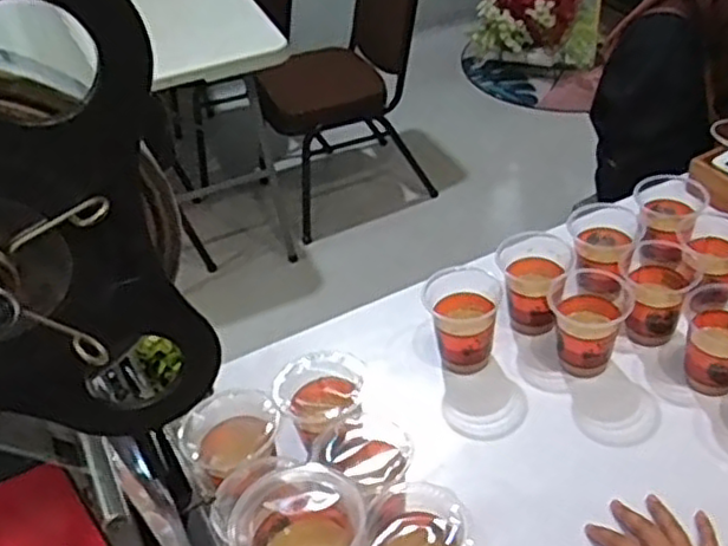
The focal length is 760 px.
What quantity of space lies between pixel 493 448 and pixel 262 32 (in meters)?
1.51

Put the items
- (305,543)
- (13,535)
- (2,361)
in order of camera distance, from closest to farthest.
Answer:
(2,361) → (13,535) → (305,543)

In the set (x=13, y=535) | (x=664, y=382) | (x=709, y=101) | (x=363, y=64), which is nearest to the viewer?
(x=13, y=535)

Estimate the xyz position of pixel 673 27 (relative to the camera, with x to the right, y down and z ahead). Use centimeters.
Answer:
(55.4, -43.9, 133.4)

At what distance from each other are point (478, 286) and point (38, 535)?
0.59 meters

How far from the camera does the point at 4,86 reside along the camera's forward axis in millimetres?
215

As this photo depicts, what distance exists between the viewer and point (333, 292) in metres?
2.35

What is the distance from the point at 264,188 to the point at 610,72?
1429 millimetres

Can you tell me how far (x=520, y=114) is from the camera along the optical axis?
2.76 metres

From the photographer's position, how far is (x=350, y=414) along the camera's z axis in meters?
0.74

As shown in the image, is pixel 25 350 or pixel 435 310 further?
pixel 435 310

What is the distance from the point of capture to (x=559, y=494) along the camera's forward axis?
2.425 feet

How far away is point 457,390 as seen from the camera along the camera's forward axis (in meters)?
0.86

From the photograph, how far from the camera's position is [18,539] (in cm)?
32.4

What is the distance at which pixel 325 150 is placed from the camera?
2710mm

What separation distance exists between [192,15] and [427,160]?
0.92 metres

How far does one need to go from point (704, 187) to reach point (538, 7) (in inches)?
77.11

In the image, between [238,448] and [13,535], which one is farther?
[238,448]

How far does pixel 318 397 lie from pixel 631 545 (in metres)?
0.34

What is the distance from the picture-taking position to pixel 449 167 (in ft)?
8.93

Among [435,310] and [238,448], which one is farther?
[435,310]

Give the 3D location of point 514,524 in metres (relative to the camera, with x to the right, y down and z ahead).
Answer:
(0.147, 0.244, 0.718)

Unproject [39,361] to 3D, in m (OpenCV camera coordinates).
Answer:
(-0.103, 0.029, 0.261)
